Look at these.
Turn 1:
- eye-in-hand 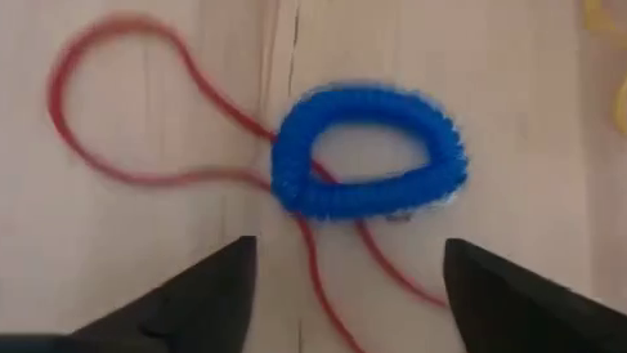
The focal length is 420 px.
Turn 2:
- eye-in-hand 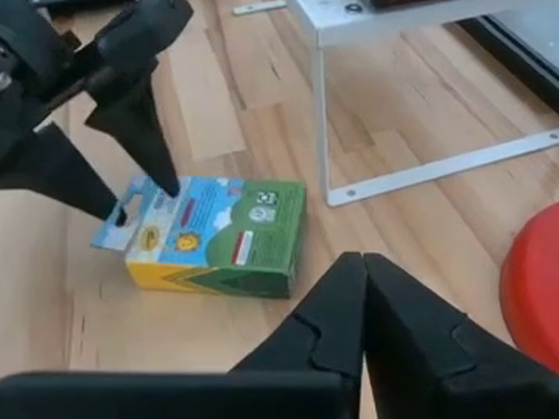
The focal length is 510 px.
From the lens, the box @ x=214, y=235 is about 0.304 metres away.
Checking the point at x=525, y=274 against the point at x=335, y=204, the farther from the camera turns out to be the point at x=335, y=204.
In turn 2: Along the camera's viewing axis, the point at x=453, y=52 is 0.468 metres out.
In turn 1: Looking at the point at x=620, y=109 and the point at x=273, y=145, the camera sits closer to the point at x=273, y=145.
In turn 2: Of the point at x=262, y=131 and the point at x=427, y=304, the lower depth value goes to the point at x=427, y=304.
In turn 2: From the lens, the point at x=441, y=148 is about 0.379 metres away.
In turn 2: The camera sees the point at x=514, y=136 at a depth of 0.381 metres.
